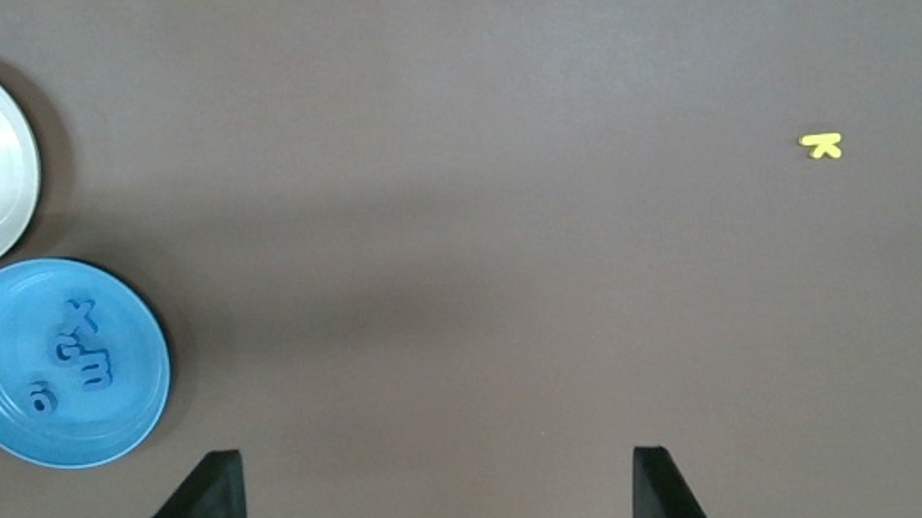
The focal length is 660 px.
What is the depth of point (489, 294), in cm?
60.0
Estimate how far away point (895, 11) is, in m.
0.559
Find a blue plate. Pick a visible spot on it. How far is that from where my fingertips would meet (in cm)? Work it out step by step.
Where the fingertips would meet: at (440, 457), depth ≈ 16.4 cm
Blue plate: at (57, 349), depth ≈ 59.9 cm
Ahead = object depth − fingertip depth = 59.9 − 16.4 = 43.5 cm
Right of the fingertips ≈ -38.0 cm
Down from the fingertips ≈ 6.2 cm
Total distance = √(ahead² + right² + down²) = √(43.5² + (-38.0)² + 6.2²) = 58.1 cm
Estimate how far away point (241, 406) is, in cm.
61.8
